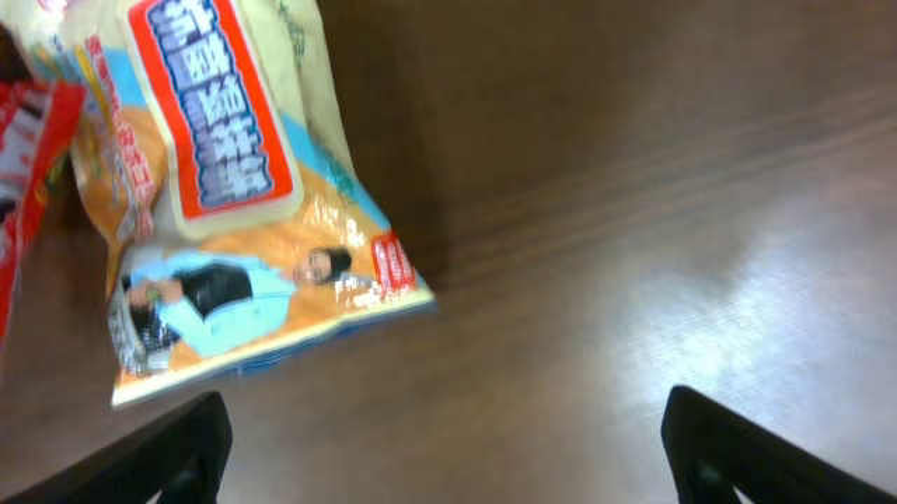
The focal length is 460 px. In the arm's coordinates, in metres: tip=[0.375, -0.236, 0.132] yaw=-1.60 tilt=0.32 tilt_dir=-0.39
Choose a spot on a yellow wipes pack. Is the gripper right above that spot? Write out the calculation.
Yellow wipes pack: pixel (259, 263)
Going straight down, the gripper lands at: (417, 289)
Offset right in the picture ~ -0.062 m
Offset up in the picture ~ 0.017 m
Picture right, in the arm's axes = (cos(yaw), sin(yaw)) = (cos(-1.60), sin(-1.60)) = (-0.029, -1.000)
Picture up, in the arm's axes = (-sin(yaw), cos(yaw)) = (1.000, -0.029)
Move = offset right * picture right + offset up * picture up = -0.062 * (-0.029, -1.000) + 0.017 * (1.000, -0.029) = (0.019, 0.062) m
Target = tip + move = (0.375, -0.236) + (0.019, 0.062) = (0.394, -0.174) m
Length of the move = sqrt(0.019**2 + 0.062**2) = 0.065 m
Lined up (within 0.02 m)? 0.065 >= 0.02, so no
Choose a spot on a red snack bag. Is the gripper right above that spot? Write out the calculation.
Red snack bag: pixel (38, 107)
Going straight down, the gripper lands at: (417, 289)
Offset right in the picture ~ -0.142 m
Offset up in the picture ~ 0.075 m
Picture right, in the arm's axes = (cos(yaw), sin(yaw)) = (cos(-1.60), sin(-1.60)) = (-0.029, -1.000)
Picture up, in the arm's axes = (-sin(yaw), cos(yaw)) = (1.000, -0.029)
Move = offset right * picture right + offset up * picture up = -0.142 * (-0.029, -1.000) + 0.075 * (1.000, -0.029) = (0.079, 0.140) m
Target = tip + move = (0.375, -0.236) + (0.079, 0.140) = (0.454, -0.096) m
Length of the move = sqrt(0.079**2 + 0.140**2) = 0.161 m
Lined up (within 0.02 m)? 0.161 >= 0.02, so no
